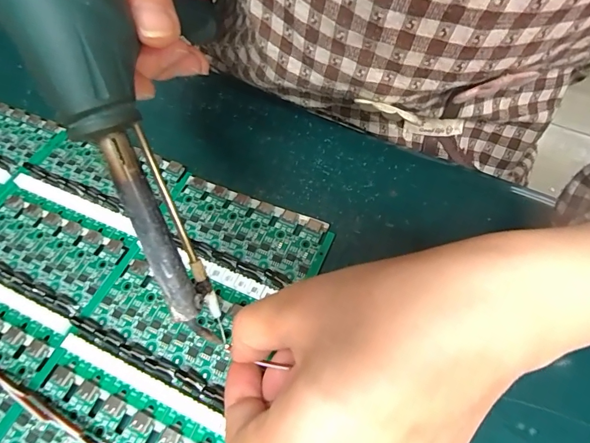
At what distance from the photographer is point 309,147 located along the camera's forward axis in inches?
10.31

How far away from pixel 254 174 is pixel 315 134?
5.1cm

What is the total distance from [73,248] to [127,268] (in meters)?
0.037

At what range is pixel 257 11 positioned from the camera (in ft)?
0.633

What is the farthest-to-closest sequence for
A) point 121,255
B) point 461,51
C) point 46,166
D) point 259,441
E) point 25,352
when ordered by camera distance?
point 46,166, point 121,255, point 25,352, point 461,51, point 259,441

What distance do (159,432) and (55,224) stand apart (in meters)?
0.139

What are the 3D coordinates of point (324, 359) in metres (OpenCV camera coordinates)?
(0.010, 0.044, 0.125)

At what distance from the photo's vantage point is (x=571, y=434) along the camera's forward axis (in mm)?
173

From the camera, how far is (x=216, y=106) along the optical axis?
0.938ft

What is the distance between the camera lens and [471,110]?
0.235 meters

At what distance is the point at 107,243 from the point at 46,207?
0.171 feet

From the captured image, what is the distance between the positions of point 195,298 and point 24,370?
10.3 centimetres

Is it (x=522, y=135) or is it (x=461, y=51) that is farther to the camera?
(x=522, y=135)

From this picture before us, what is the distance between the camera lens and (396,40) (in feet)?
0.550

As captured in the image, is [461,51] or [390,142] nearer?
[461,51]

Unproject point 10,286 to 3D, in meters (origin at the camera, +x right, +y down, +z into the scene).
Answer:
(-0.157, 0.036, 0.214)

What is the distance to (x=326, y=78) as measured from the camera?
0.200 meters

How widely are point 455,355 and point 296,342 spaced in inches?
2.11

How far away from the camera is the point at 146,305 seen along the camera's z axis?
0.209 meters

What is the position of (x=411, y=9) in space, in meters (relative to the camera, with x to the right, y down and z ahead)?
(0.045, -0.082, 0.152)

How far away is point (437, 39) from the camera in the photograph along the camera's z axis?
0.162m

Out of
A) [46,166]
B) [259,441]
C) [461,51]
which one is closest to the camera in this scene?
[259,441]

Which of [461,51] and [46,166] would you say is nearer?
[461,51]
